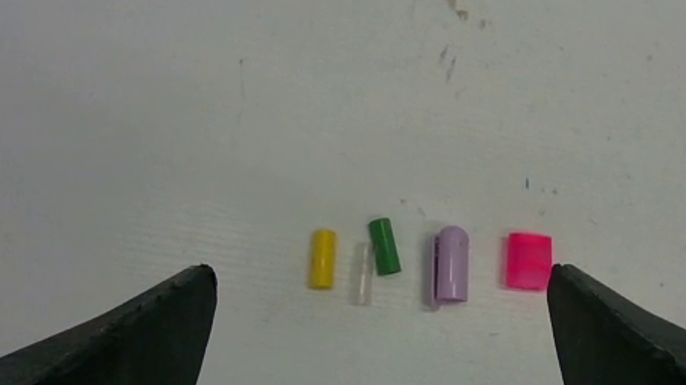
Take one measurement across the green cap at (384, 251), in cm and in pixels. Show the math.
Actual span ≈ 2.9 cm
Edges: (379, 220), (389, 273)
Apparent span = √((389 − 379)² + (273 − 220)²) = 54 px
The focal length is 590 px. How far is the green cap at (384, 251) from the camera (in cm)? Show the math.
Depth = focal length × actual span ÷ apparent span = 590 × 2.9 ÷ 54 = 31.7 cm
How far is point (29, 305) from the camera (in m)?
0.284
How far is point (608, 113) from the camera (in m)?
0.383
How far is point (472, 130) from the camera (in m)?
0.359
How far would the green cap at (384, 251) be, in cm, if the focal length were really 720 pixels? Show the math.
Depth = focal length × actual span ÷ apparent span = 720 × 2.9 ÷ 54 = 38.7 cm
